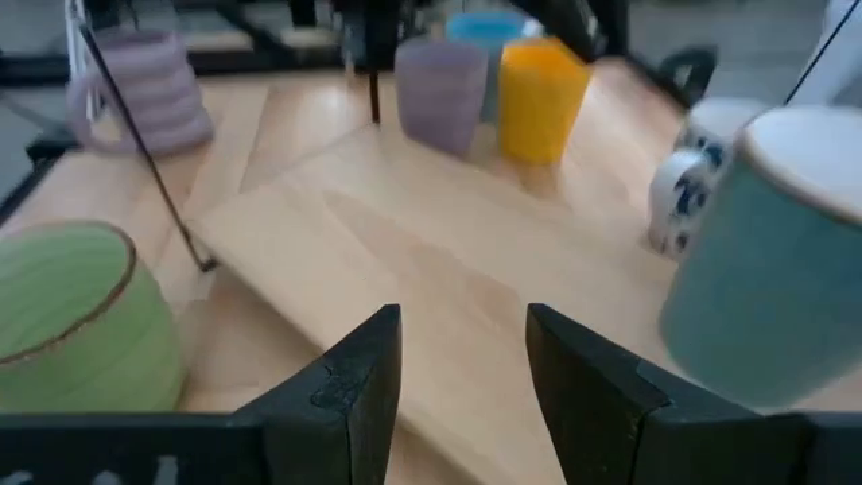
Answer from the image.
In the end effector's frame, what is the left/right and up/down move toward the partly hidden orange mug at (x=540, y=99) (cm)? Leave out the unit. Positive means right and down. (9.6, -4.1)
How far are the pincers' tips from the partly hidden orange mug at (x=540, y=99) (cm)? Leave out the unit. 35.5
